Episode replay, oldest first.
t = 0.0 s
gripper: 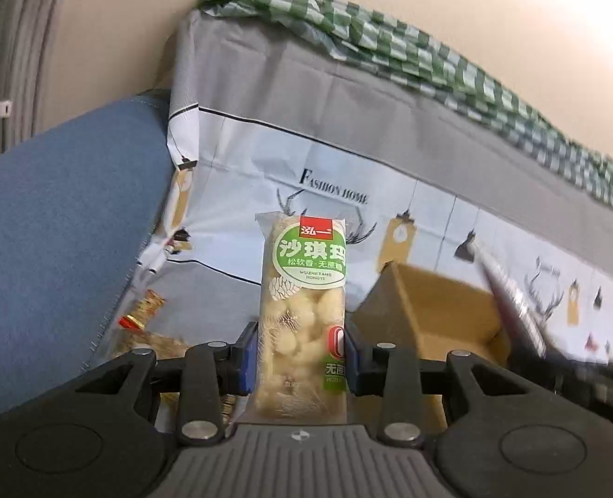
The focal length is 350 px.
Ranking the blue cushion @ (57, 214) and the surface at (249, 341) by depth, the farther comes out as the blue cushion @ (57, 214).
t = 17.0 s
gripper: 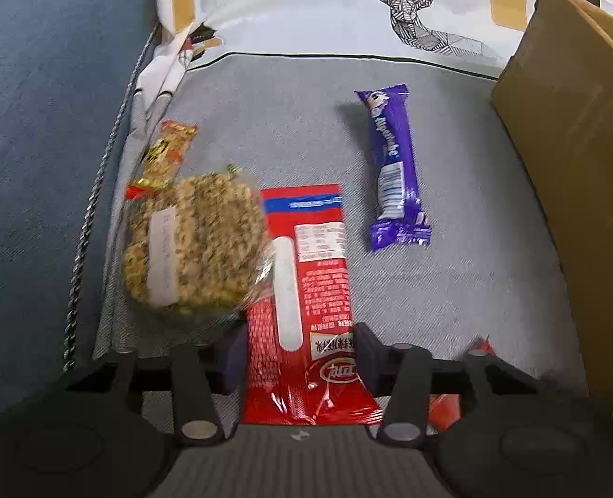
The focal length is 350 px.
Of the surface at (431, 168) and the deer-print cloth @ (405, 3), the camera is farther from the deer-print cloth @ (405, 3).
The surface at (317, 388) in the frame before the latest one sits 0.13 m from the camera.
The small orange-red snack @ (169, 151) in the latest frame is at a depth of 0.21 m.
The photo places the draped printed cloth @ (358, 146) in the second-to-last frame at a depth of 0.61 m.
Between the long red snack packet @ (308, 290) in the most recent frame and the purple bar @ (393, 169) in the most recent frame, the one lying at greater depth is the purple bar.
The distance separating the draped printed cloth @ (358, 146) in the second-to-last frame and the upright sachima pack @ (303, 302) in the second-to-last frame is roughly 0.52 m.
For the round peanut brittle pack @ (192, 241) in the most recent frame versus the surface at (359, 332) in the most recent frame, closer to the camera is the surface at (359, 332) in the most recent frame.
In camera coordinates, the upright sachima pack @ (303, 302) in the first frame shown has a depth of 0.15 m.
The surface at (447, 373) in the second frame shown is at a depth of 0.09 m.
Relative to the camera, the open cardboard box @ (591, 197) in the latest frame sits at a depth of 0.16 m.
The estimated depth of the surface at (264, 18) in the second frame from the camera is 0.31 m.
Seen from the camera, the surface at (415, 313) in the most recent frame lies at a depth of 0.18 m.
